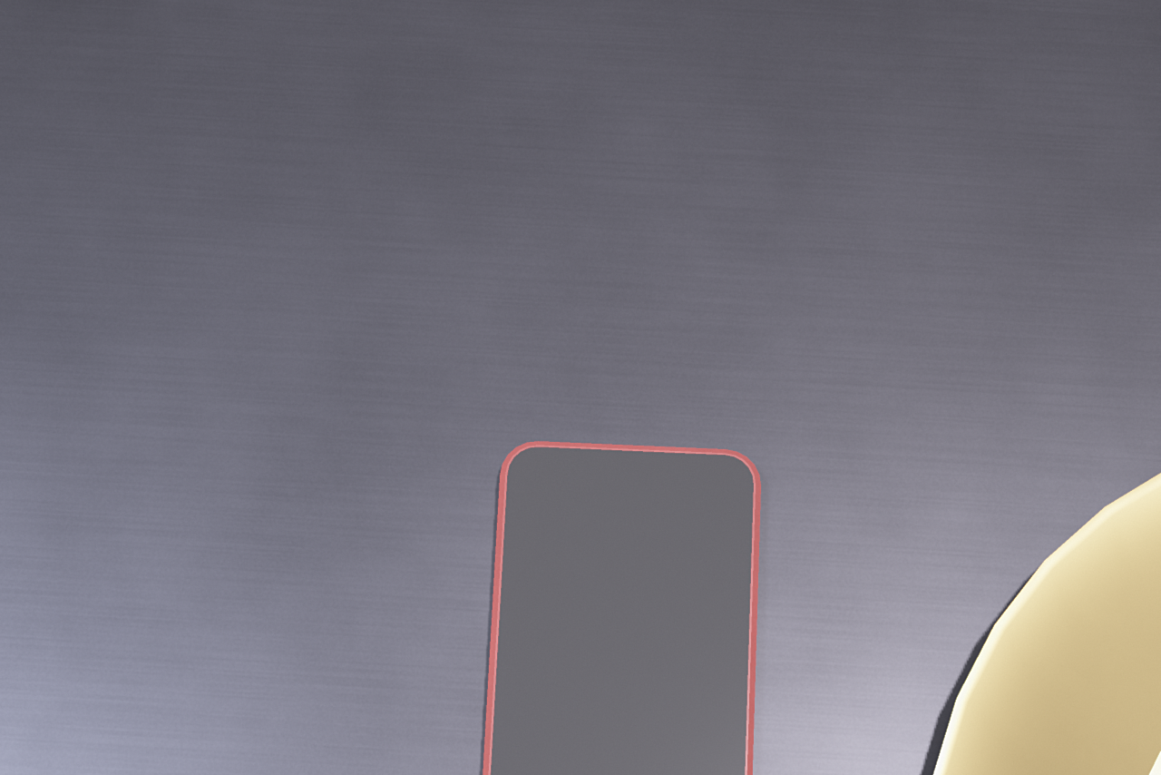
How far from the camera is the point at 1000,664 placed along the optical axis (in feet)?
2.406

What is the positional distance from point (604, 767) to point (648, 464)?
81 mm

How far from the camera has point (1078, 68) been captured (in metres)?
0.803

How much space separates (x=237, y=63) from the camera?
31.69 inches

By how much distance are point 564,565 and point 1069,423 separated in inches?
5.57

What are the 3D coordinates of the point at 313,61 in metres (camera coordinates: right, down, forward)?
(-0.075, -0.091, 0.805)

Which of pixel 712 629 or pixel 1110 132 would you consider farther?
pixel 1110 132

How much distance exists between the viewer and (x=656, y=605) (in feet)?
2.458

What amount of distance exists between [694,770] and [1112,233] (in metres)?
0.189

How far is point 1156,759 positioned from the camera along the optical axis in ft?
2.430

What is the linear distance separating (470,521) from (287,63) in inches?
5.59

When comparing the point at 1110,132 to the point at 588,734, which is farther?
the point at 1110,132

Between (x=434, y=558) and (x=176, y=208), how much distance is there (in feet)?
0.403

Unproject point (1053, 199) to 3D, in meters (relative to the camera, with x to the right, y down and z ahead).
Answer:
(0.130, -0.052, 0.791)

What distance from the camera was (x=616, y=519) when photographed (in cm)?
75.6

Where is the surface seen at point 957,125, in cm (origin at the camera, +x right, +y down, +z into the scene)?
(10.4, -7.2, 79.8)

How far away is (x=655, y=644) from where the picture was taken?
746mm

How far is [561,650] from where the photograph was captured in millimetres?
746

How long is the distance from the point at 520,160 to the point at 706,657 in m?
0.150

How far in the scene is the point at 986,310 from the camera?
782mm
